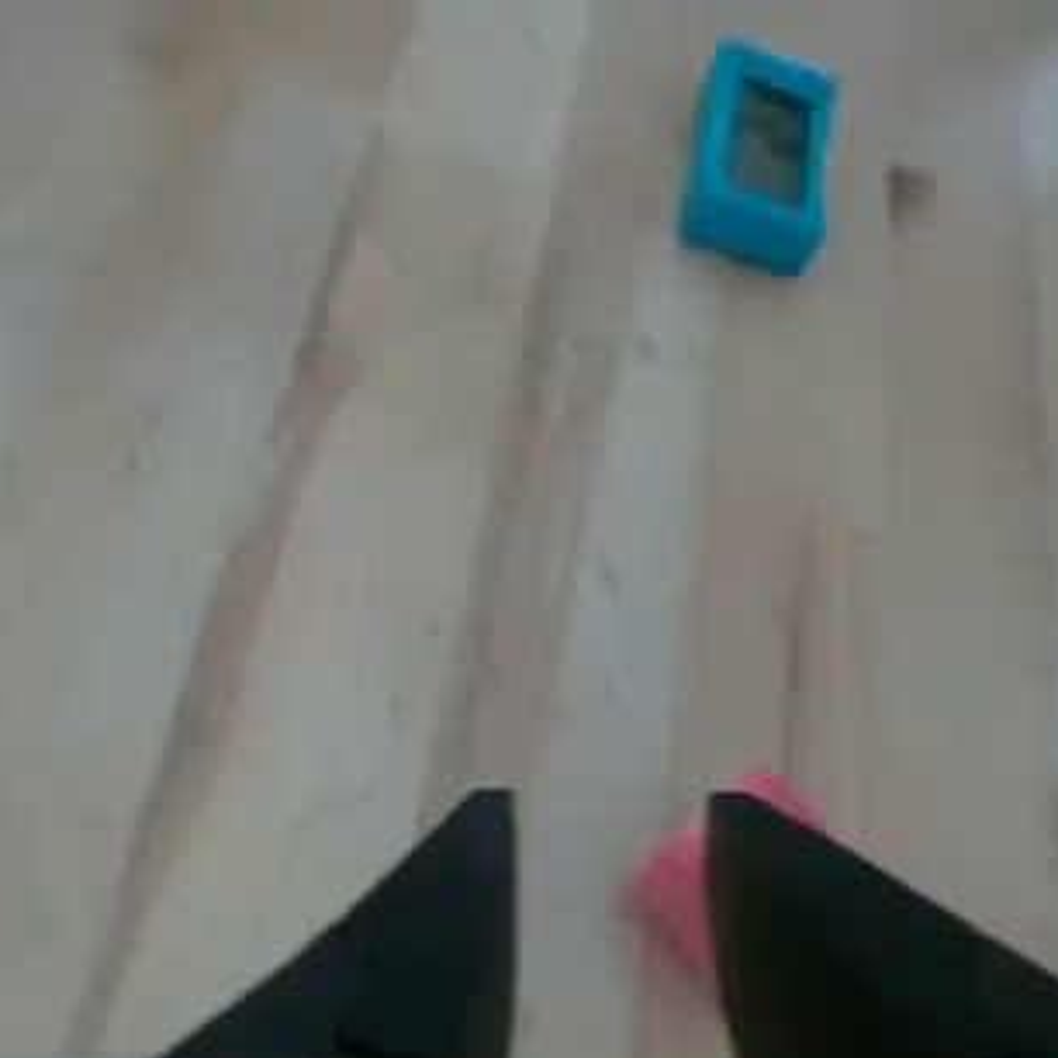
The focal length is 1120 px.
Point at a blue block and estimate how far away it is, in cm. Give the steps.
Location: (752, 209)
Edge pixels: (695, 147), (824, 168)
Size in the image = sqrt((824 - 695)^2 + (168 - 147)^2) = 131 px
Physical size ≈ 3.4 cm
Distance = focal length * physical size / size in the image = 1120 * 3.4 / 131 = 29.1 cm
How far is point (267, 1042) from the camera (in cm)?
6.1
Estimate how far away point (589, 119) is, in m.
0.294
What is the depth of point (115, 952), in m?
0.182
